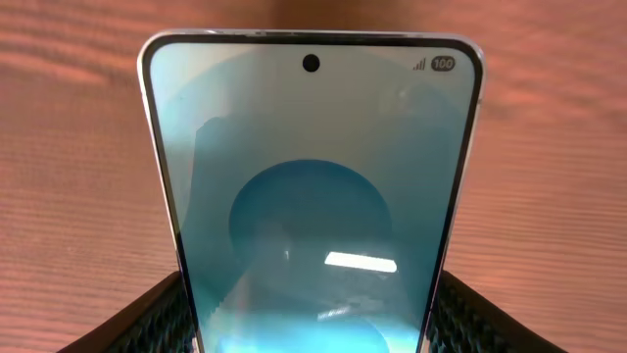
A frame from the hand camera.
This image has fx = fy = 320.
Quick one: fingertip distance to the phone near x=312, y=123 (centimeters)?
5.2 cm

